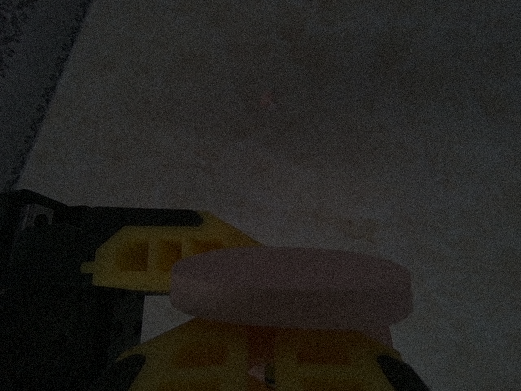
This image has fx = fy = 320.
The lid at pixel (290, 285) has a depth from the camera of 6.5cm.
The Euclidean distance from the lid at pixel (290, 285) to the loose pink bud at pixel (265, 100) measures 38.4cm.
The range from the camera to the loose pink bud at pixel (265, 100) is 41.9cm.
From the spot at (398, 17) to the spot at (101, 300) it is 44.1cm.
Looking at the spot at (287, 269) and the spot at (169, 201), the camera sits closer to the spot at (287, 269).
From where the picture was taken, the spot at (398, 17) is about 39.3cm away.
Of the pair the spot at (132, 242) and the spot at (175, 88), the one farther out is the spot at (175, 88).
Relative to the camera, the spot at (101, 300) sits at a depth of 13.2cm.
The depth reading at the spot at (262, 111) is 41.9cm.
